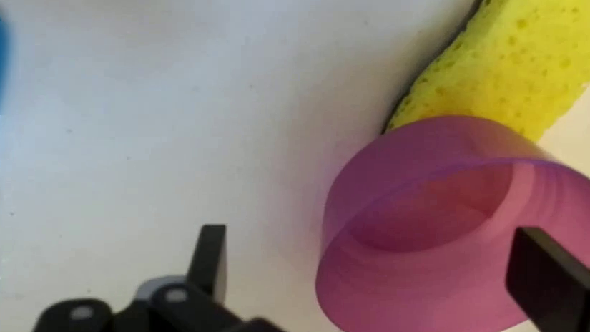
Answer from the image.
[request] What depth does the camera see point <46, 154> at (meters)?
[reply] 0.191 meters.
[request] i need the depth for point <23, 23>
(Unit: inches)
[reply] 6.9 inches.
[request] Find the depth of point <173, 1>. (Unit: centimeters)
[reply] 19.0 centimeters.
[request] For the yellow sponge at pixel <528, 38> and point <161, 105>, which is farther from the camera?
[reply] The yellow sponge at pixel <528, 38>.
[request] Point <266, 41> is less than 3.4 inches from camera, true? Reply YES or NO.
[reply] NO.
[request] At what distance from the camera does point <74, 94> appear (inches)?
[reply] 7.4 inches.
